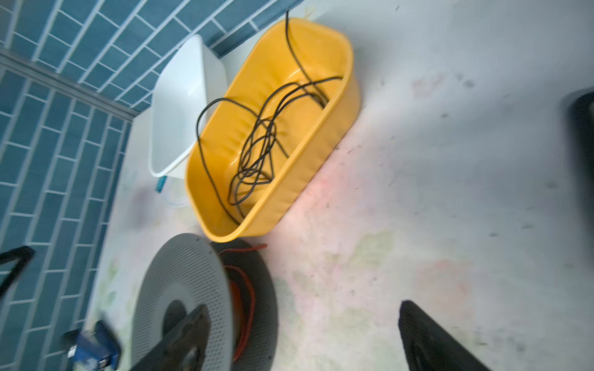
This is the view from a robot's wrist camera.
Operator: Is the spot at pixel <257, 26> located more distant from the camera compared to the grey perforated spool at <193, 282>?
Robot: Yes.
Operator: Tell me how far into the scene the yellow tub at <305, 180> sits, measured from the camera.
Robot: Somewhere near 24.5 cm.
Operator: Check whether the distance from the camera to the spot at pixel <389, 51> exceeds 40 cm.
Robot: No.
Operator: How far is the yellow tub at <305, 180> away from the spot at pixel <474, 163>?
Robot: They're about 15.7 cm apart.
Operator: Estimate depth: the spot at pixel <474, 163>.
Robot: It's roughly 17.8 cm from the lens.
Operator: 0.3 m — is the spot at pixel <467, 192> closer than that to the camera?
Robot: Yes.
